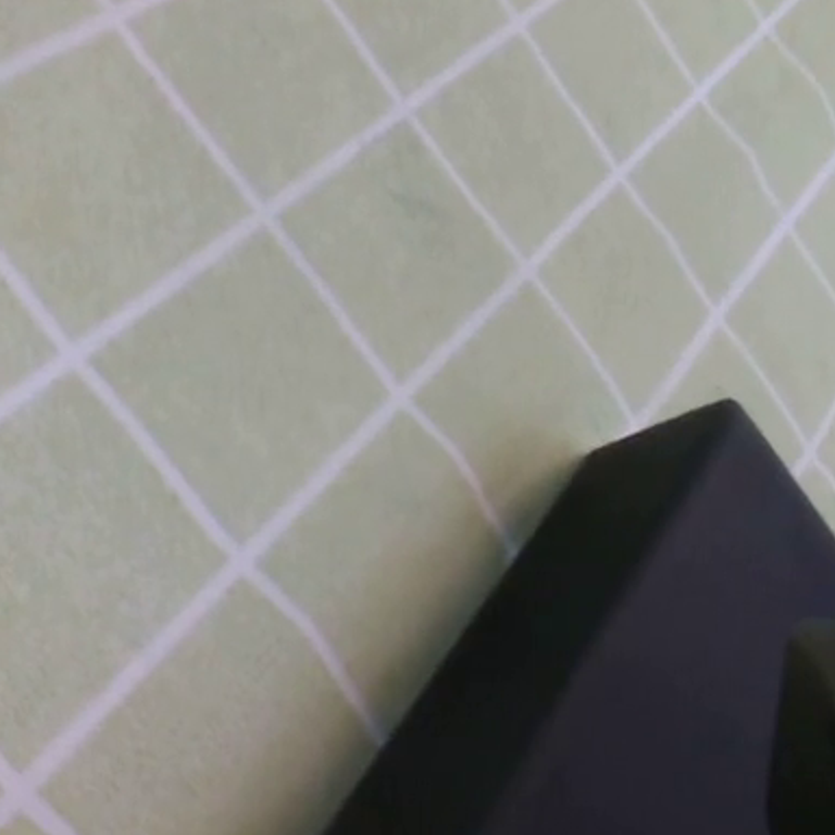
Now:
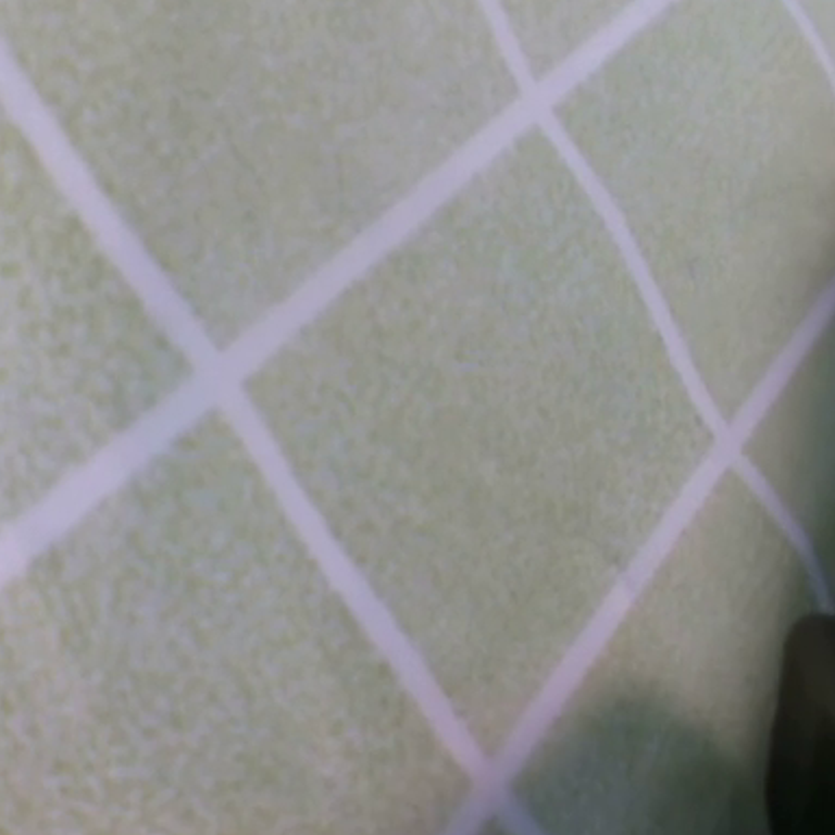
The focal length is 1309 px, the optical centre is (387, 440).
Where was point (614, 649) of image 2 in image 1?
[125, 700]
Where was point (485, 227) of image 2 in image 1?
[25, 439]
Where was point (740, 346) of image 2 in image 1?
[251, 495]
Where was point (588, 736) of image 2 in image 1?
[99, 756]
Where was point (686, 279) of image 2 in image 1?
[201, 455]
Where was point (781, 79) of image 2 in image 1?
[296, 312]
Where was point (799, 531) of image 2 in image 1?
[300, 616]
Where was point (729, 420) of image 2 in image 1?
[238, 546]
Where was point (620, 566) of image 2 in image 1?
[134, 647]
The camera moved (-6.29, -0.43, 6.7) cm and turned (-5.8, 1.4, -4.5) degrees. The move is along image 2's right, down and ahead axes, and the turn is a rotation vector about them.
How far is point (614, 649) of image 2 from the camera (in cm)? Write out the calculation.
In image 1: (125, 700)
Lens distortion: small
Without the rotation = (125, 700) rotated by (5.8, -1.4, 4.5) degrees = (81, 543)
Shift in x = 81 - 614 = -533 px
Pixels from centre = 81 - 387 = -306 px
Depth = (focal length * move right - pixels from centre * move ahead) / shift = (1309 * (-6.29) - (-306) * 6.7) / (-533) = (-8233.61 - (-2050.2)) / (-533) = -6183.41 / (-533) = 11.6 cm
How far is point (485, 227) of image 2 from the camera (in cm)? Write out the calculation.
In image 1: (25, 439)
Lens distortion: small
Without the rotation = (25, 439) rotated by (5.8, -1.4, 4.5) degrees = (-6, 276)
Shift in x = -6 - 485 = -491 px
Pixels from centre = -6 - 387 = -393 px
Depth = (focal length * move right - pixels from centre * move ahead) / shift = (1309 * (-6.29) - (-393) * 6.7) / (-491) = (-8233.61 - (-2633.1)) / (-491) = -5600.51 / (-491) = 11.4 cm
